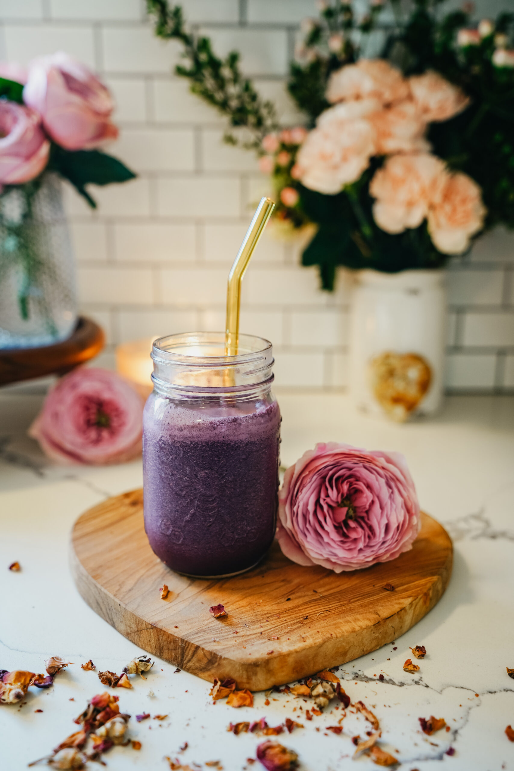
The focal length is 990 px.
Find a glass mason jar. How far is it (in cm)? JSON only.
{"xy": [210, 455], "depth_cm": 55.3}
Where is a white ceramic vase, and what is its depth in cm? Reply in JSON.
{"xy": [397, 342], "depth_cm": 89.5}
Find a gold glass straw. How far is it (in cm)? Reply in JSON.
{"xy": [239, 274], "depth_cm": 56.4}
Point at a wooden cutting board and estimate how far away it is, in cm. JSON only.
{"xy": [253, 600], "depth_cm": 56.3}
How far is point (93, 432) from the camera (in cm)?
79.7
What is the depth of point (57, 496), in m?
0.738
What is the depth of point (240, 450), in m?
0.556
